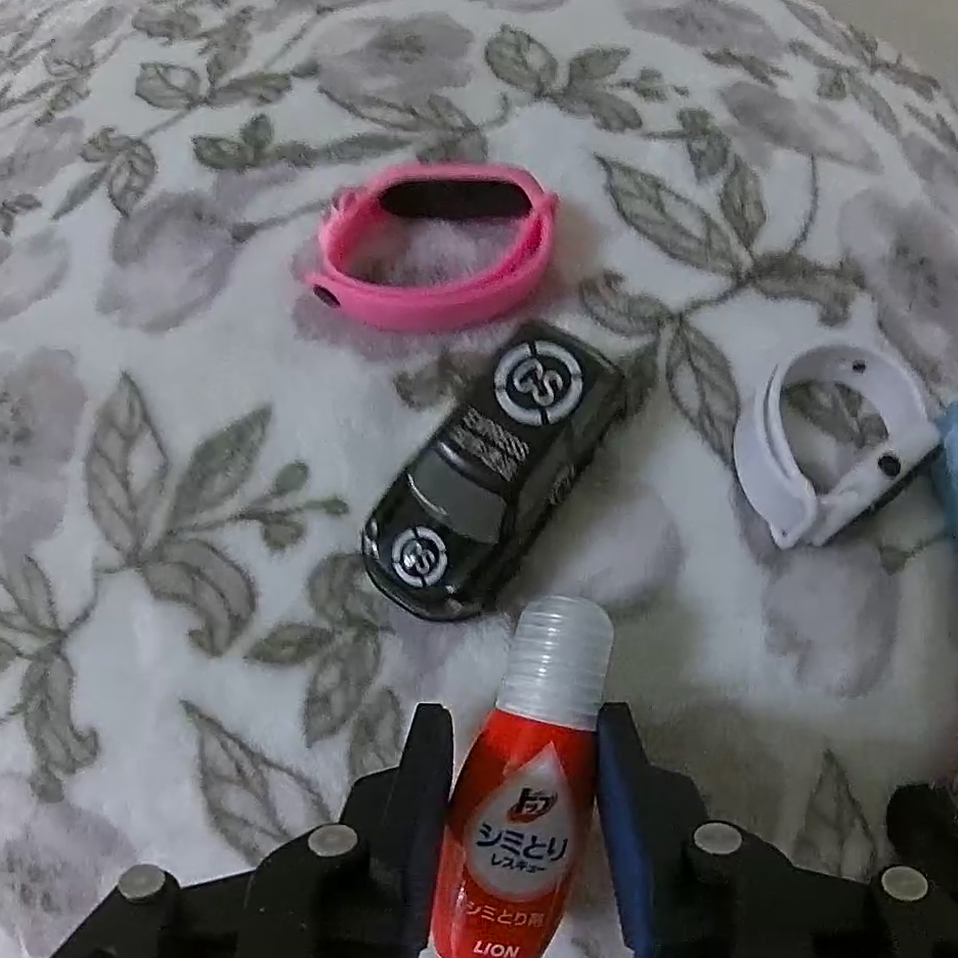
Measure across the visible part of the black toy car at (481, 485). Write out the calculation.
Real size: about 6.9 cm
Edge pixels: (400, 606), (581, 339)
Apparent size = sqrt((581 - 400)^2 + (606 - 339)^2) = 323 px
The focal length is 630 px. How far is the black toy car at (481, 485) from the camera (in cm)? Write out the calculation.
Distance = focal length * real size / apparent size = 630 * 6.9 / 323 = 13.5 cm
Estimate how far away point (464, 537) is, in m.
0.13
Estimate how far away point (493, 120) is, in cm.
17.2
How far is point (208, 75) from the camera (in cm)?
17.5
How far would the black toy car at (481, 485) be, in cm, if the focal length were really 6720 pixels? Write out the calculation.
Distance = focal length * real size / apparent size = 6720 * 6.9 / 323 = 143.6 cm
